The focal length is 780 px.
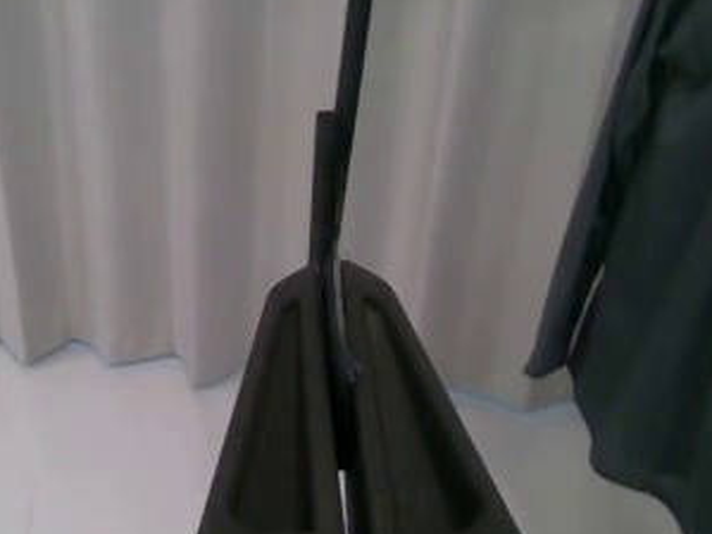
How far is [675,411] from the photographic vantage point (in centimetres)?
85.4

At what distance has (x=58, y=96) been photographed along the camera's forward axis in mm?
1351

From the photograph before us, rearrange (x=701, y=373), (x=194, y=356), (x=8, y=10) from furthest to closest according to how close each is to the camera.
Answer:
(x=194, y=356) → (x=8, y=10) → (x=701, y=373)

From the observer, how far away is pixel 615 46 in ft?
4.11

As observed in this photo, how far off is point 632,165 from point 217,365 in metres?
0.94

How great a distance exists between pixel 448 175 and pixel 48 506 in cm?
86.3

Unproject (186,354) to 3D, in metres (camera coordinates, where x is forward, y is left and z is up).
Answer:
(1.536, 0.344, -0.178)

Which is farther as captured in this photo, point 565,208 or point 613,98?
point 565,208

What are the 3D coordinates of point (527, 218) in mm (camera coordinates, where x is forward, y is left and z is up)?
(1413, -297, 83)

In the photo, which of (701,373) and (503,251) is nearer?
(701,373)

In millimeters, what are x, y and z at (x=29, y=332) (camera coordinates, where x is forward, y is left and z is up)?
(1496, 662, -133)

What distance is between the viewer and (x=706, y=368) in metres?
0.82

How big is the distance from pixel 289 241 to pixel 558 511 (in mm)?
670

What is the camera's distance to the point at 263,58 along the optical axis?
1.33 m

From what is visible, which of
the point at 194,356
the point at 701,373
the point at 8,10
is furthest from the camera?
the point at 194,356

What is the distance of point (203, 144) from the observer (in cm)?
135.9

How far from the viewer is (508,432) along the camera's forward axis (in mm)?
1508

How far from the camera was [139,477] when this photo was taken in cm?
127.0

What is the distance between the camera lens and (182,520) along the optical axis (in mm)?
1181

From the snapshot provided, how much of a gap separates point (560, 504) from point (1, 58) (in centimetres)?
123.1

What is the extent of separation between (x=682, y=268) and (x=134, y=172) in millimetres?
951

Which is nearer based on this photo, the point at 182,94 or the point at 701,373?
the point at 701,373

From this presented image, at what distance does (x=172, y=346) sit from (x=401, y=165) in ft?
1.98
